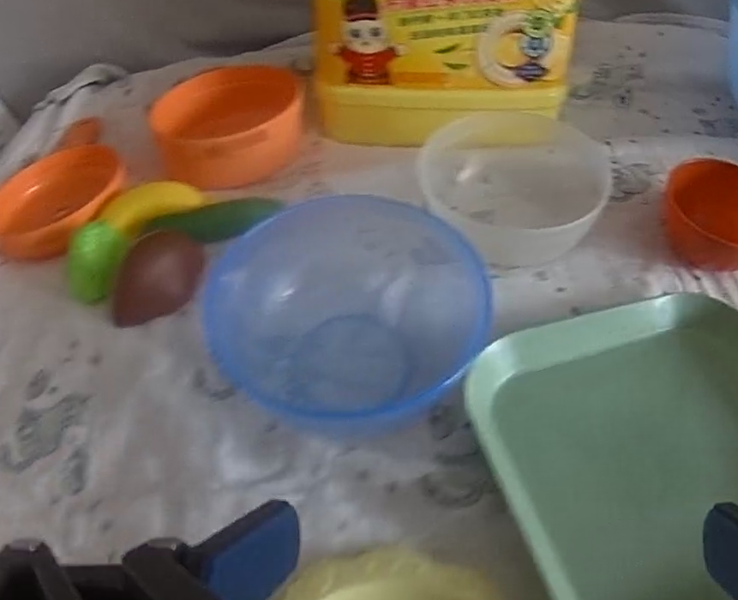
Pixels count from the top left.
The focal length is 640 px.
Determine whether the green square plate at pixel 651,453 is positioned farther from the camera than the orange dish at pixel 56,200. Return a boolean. False
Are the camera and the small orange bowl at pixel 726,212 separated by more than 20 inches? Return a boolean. False
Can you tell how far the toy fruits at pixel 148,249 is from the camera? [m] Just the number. 0.288
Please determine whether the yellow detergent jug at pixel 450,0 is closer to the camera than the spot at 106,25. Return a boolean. True
